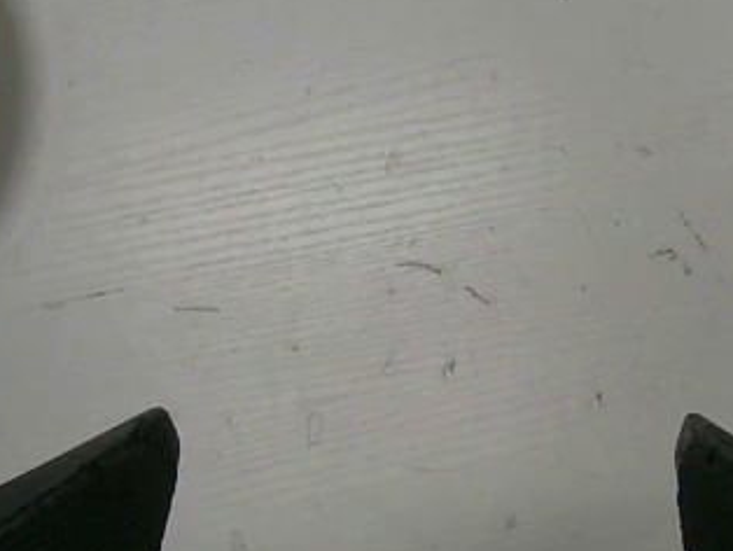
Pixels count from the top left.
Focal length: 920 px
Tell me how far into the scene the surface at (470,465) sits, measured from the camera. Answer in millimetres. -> 301mm from the camera.
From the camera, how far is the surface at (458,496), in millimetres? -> Its depth is about 300mm.
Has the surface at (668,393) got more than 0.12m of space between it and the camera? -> yes
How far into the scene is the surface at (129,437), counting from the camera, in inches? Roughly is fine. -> Approximately 5in.
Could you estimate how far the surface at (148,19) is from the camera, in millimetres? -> It's about 352mm away.
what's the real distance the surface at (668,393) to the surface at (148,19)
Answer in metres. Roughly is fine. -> It comes to 0.23m.
